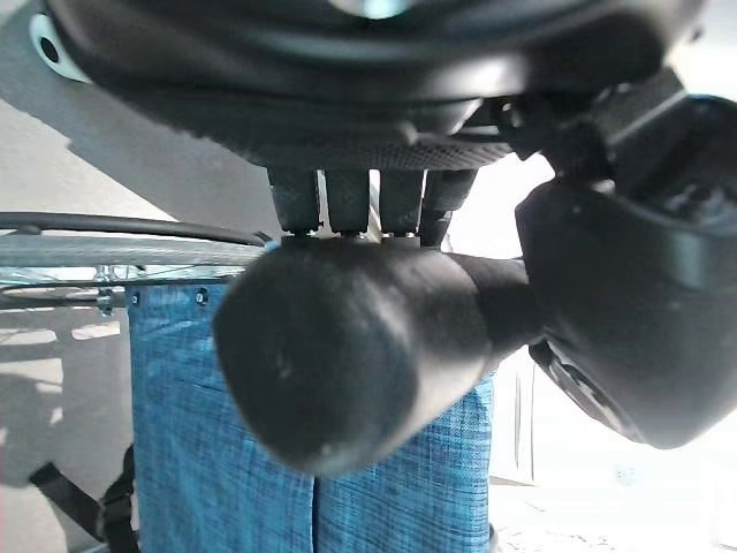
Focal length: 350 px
Along the viewing direction, how far away is the spot at pixel x=480, y=341?
approx. 2.5 inches
Along the viewing direction, how far away is the spot at pixel x=165, y=112?
approx. 2.0 inches
Along the viewing direction, how far away is the spot at pixel x=599, y=235?
approx. 2.1 inches
Along the viewing direction, how far away is the spot at pixel x=248, y=385?
approx. 2.1 inches
Along the viewing direction, how far away is the spot at pixel x=311, y=289?
approx. 2.1 inches
Along the viewing direction, how far away is the spot at pixel x=652, y=296?
approx. 2.0 inches
